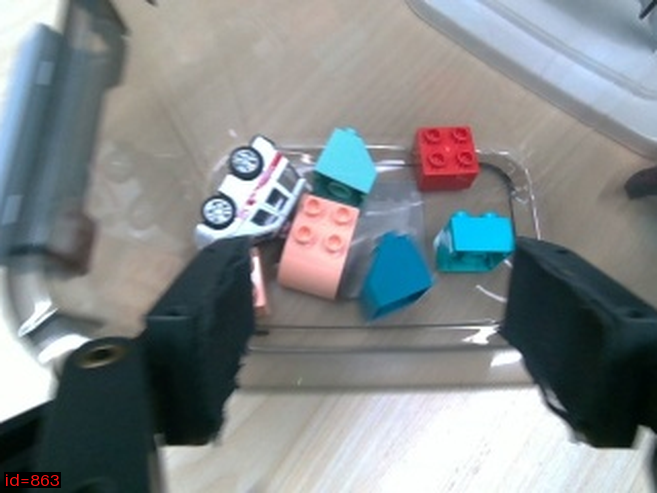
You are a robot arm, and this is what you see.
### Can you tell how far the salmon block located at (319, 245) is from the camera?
229mm.

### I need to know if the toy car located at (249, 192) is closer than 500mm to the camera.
Yes.

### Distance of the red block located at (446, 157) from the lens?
251mm.

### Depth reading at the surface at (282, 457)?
222mm.

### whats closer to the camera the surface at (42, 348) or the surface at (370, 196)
The surface at (42, 348).

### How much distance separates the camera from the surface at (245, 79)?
295mm.

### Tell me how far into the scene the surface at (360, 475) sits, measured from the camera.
220mm.

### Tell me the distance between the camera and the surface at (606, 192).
276mm.

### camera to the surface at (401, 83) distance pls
297mm.

